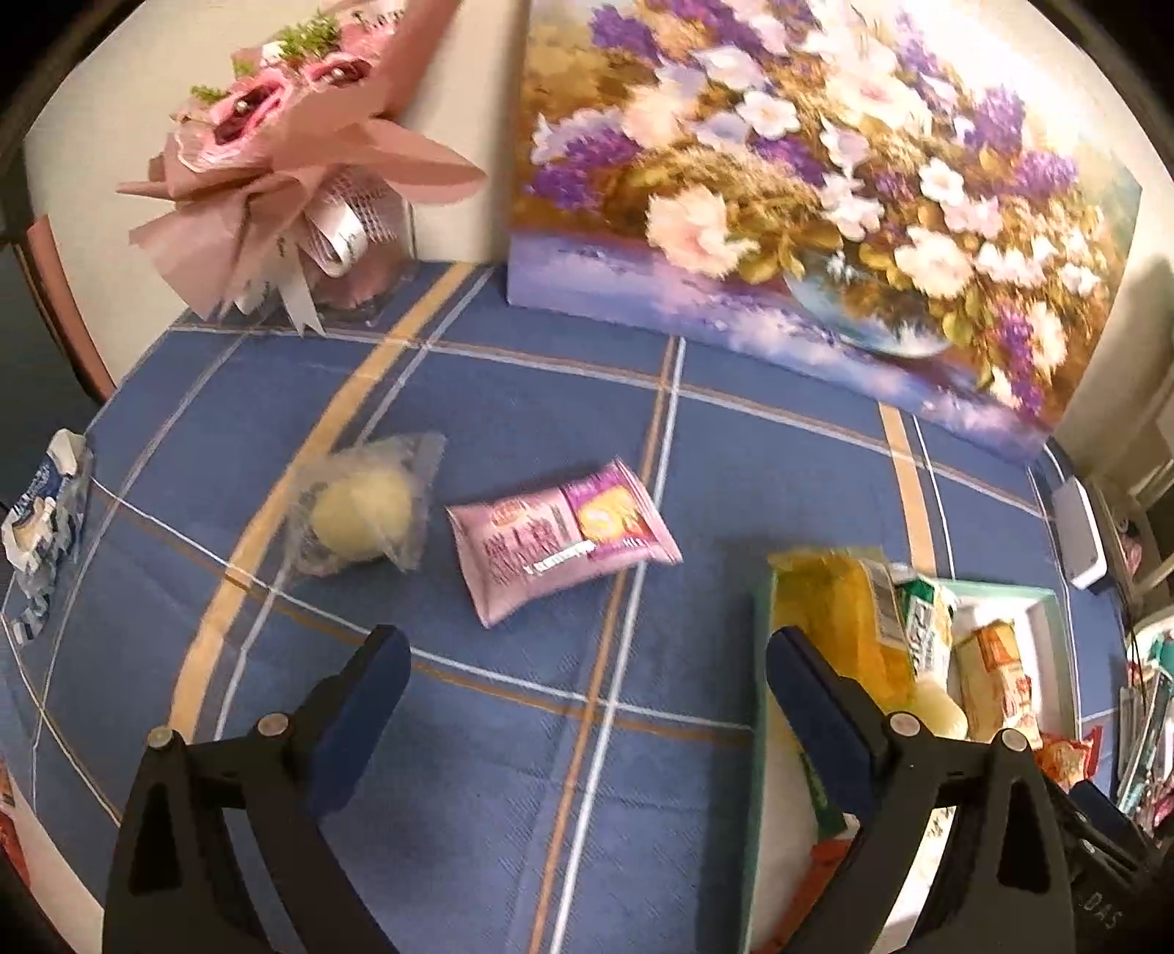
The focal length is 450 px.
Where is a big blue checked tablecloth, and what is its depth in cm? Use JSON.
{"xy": [514, 734], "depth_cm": 19.1}
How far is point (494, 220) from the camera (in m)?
0.39
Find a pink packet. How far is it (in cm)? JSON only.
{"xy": [558, 540], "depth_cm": 21.2}
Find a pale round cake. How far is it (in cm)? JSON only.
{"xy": [360, 507], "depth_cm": 20.6}
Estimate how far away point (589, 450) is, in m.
0.29
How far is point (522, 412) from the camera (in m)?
0.30
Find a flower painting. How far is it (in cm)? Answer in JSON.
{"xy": [806, 184], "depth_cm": 24.3}
